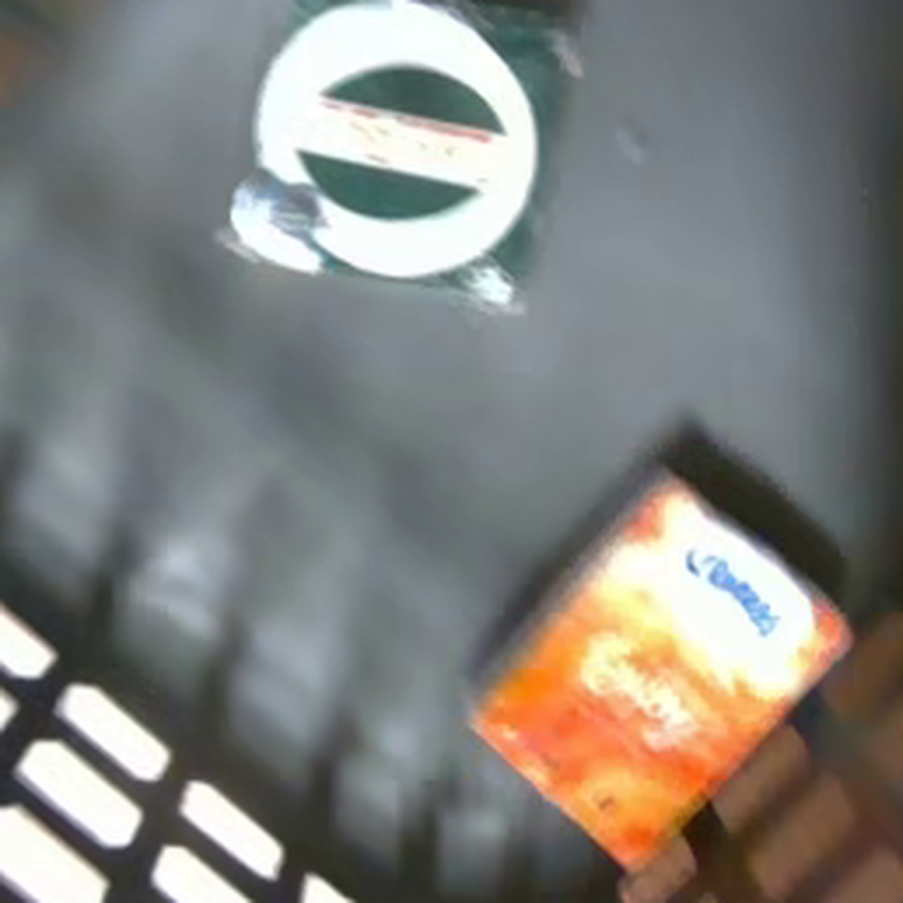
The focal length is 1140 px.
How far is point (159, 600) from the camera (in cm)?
27.8
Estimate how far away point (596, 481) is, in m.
0.28
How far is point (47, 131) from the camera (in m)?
0.26
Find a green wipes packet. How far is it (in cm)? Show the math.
Position in the image: (418, 78)
Endpoints: (257, 106), (547, 170)
Apparent size = sqrt((547 - 257)^2 + (170 - 106)^2) = 297 px
Actual size ≈ 6.3 cm
Depth = focal length * actual size / apparent size = 1140 * 6.3 / 297 = 24.2 cm
